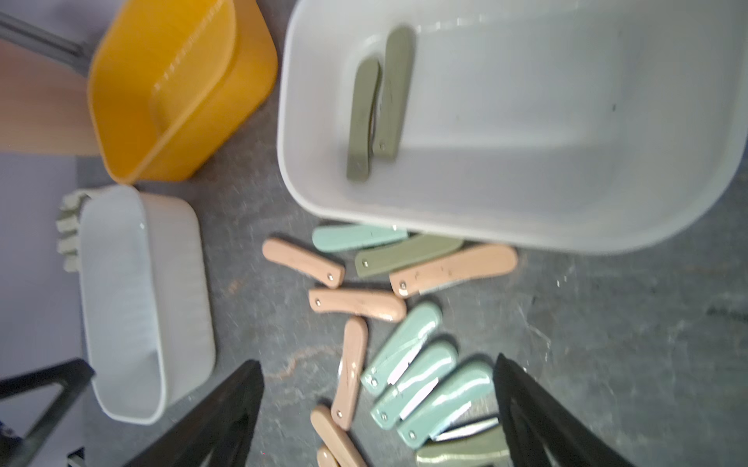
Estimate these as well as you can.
Q: Is the yellow box at (185, 64) placed to the right of the hand? Answer yes or no.
A: No.
Q: Can you tell me whether the white storage box at (133, 304) is within 20 cm of the gripper's fingertips in a straight line? Answer yes or no.
A: No.
Q: Direction in the image for moving the yellow box at (185, 64) to the white storage box at (133, 304)? Answer up or down.
A: Down.
Q: Assess: does a 15 cm forward motion of the gripper take the fingertips past the yellow box at (185, 64)? Answer yes or no.
A: No.
